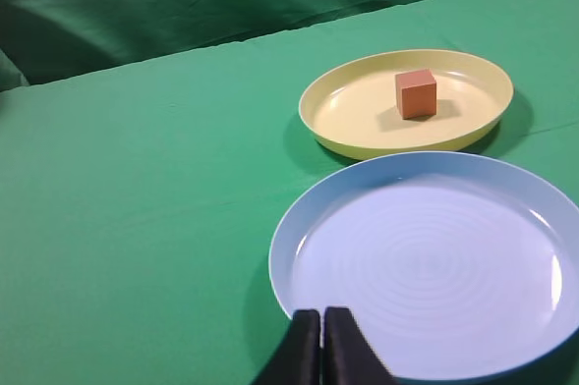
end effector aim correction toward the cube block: right: 8.9 centimeters / up: 1.8 centimeters
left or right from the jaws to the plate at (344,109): right
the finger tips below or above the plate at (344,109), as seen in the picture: below
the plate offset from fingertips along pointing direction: 40.1 centimeters
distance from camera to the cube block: 45.1 centimeters
